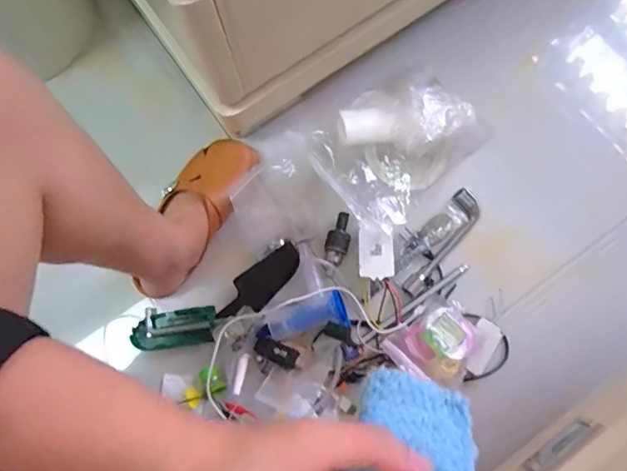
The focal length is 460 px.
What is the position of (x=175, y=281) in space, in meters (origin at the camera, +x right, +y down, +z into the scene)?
(-0.185, 0.062, 0.618)

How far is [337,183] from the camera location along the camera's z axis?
23.91 inches

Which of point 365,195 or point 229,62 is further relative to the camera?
point 365,195

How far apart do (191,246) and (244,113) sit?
19.3cm

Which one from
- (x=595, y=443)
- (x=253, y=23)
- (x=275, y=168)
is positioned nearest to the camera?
(x=595, y=443)

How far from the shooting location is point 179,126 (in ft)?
3.128

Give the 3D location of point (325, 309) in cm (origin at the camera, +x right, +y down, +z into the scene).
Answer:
(1.7, 9.8, 61.3)

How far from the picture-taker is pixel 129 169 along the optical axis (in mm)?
982

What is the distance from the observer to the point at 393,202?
60.9 centimetres

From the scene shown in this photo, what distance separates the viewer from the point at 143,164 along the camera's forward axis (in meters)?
0.987

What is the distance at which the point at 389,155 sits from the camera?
0.608 m

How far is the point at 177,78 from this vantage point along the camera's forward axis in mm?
862

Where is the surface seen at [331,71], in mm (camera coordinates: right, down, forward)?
(27, -237, 667)

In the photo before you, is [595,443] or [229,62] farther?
[229,62]

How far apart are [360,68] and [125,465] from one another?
0.636 m

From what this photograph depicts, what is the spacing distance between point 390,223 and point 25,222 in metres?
0.422

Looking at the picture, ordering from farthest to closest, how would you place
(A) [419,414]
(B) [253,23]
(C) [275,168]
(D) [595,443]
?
(C) [275,168]
(B) [253,23]
(D) [595,443]
(A) [419,414]

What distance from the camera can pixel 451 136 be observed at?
641 mm

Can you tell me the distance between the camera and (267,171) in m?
0.599

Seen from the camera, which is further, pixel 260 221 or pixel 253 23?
pixel 260 221

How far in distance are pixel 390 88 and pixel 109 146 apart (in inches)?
23.09

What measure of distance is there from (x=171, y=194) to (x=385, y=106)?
0.315m

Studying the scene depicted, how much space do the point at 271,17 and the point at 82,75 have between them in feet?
1.462
